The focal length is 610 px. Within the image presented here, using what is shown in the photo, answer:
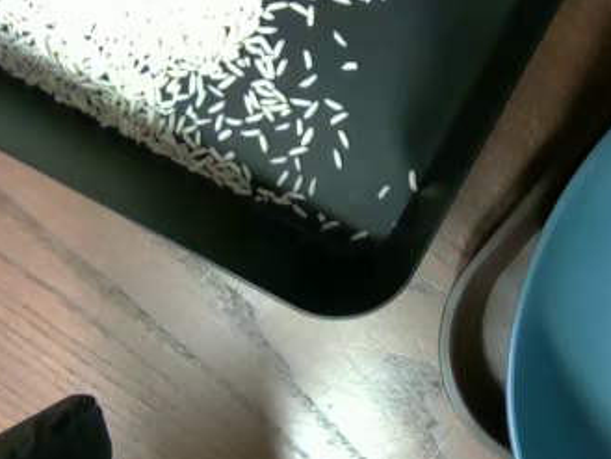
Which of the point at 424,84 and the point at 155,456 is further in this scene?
the point at 155,456

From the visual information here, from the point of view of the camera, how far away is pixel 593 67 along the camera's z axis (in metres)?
0.175

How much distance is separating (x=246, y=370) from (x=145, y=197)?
0.074 meters

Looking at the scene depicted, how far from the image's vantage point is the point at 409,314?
209mm

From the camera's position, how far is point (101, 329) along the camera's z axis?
0.242m

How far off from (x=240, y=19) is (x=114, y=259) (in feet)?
0.326

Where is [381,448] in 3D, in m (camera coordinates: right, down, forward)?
(0.029, 0.081, 0.224)

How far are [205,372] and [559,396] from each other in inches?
5.06

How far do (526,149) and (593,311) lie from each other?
0.056 metres

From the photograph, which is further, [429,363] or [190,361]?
[190,361]

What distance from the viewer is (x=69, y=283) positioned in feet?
0.790

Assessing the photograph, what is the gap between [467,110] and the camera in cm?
18.6

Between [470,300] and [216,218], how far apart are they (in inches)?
3.52

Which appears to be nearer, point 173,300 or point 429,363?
point 429,363

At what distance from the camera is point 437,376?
21.2 centimetres

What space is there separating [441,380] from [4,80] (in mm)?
186

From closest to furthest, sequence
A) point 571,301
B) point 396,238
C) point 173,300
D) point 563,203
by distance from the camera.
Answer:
1. point 563,203
2. point 571,301
3. point 396,238
4. point 173,300

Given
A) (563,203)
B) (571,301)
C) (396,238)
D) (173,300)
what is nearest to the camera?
(563,203)

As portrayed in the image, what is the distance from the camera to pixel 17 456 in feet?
0.273

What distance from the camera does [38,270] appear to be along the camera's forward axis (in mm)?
243

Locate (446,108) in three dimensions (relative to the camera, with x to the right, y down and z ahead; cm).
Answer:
(4.5, -3.9, 18.8)

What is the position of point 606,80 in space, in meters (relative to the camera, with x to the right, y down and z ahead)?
(0.093, -0.046, 0.175)

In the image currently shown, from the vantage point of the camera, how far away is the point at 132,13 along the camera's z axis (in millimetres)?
207
